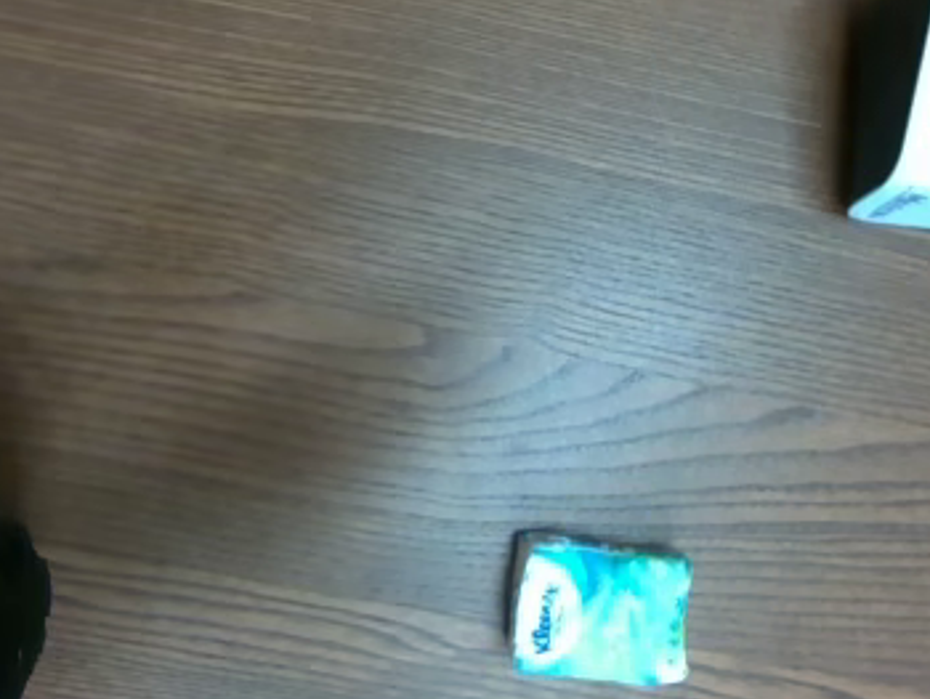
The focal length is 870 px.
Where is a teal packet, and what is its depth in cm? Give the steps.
Position in the image: (601, 594)
Edges: (514, 602), (683, 618)
Span in the image = √((683 - 514)² + (618 - 602)²) = 170 px
Real span ≈ 7.2 cm
Depth = focal length · real span / span in the image = 870 · 7.2 / 170 = 36.8 cm
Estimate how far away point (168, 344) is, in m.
0.378
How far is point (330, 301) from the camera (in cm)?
38.8
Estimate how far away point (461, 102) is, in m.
0.402
